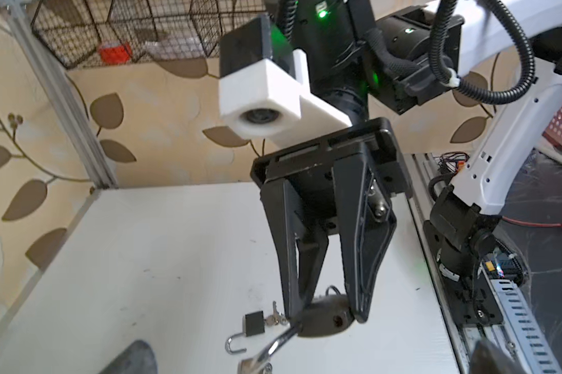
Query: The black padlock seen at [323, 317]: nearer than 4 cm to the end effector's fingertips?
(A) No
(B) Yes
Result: A
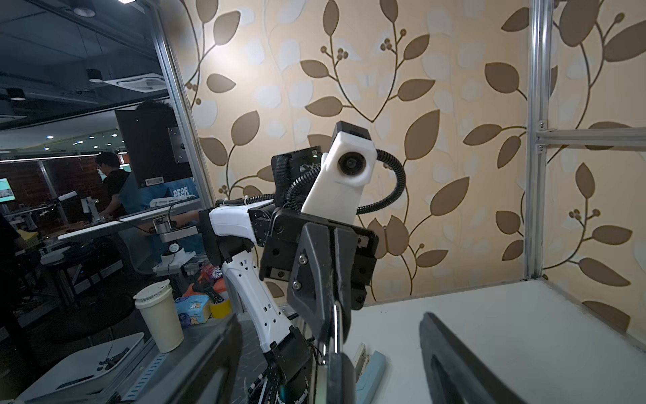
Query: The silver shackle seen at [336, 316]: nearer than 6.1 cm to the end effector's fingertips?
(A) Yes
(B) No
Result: A
